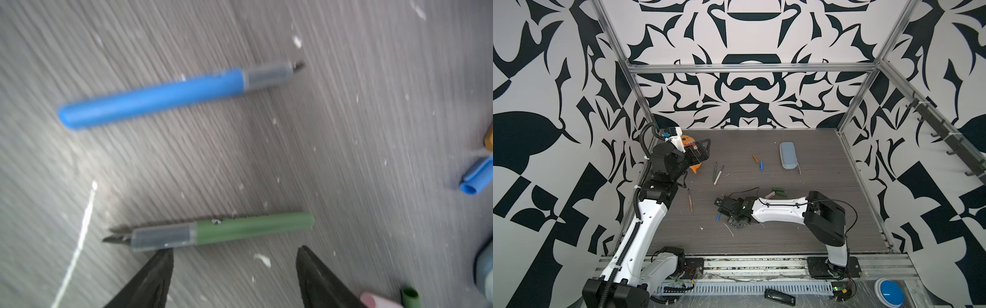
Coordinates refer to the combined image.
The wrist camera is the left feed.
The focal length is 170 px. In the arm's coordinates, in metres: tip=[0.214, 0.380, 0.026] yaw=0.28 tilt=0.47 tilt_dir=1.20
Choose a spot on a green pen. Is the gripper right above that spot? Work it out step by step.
Green pen: at (240, 229)
Where the gripper would land: (228, 243)
Error right in the picture ≈ 0.007 m
Error up in the picture ≈ 0.007 m
Picture right, in the arm's axes = (cos(yaw), sin(yaw)) = (cos(0.28), sin(0.28)) = (0.961, 0.276)
Picture up, in the arm's axes = (-sin(yaw), cos(yaw)) = (-0.276, 0.961)
Move = error right × picture right + error up × picture up = 0.007 × (0.961, 0.276) + 0.007 × (-0.276, 0.961) = (0.005, 0.009) m
New position = tip + move = (0.214, 0.380) + (0.005, 0.009) = (0.219, 0.389) m
Length of the move = √(0.005² + 0.009²) = 0.010 m
Lined up (within 0.02 m)? 0.010 < 0.02, so yes
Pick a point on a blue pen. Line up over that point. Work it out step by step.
Blue pen: at (160, 95)
Where the gripper would land: (228, 243)
Error right in the picture ≈ -0.034 m
Error up in the picture ≈ 0.078 m
Picture right, in the arm's axes = (cos(yaw), sin(yaw)) = (cos(0.28), sin(0.28)) = (0.961, 0.276)
Picture up, in the arm's axes = (-sin(yaw), cos(yaw)) = (-0.276, 0.961)
Move = error right × picture right + error up × picture up = -0.034 × (0.961, 0.276) + 0.078 × (-0.276, 0.961) = (-0.054, 0.066) m
New position = tip + move = (0.214, 0.380) + (-0.054, 0.066) = (0.160, 0.446) m
Length of the move = √((-0.054)² + 0.066²) = 0.085 m
Lined up before the move (within 0.02 m)? 0.085 ≥ 0.02, so no
